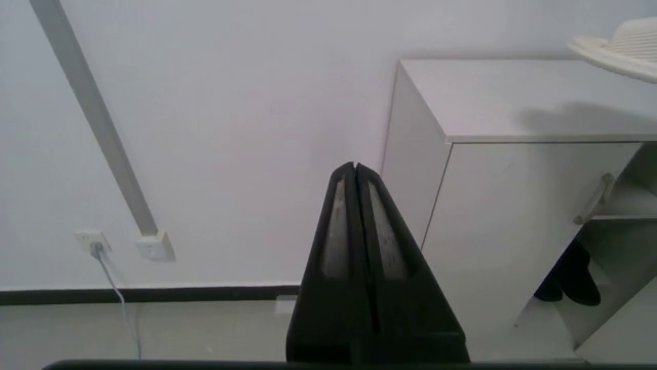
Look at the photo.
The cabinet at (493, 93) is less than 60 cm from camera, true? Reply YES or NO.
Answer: YES
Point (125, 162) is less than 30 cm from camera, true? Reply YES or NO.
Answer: NO
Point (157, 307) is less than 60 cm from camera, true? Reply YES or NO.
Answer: NO
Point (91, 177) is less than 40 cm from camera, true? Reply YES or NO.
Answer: NO
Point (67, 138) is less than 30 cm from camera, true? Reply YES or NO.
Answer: NO
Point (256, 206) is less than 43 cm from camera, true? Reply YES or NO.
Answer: NO
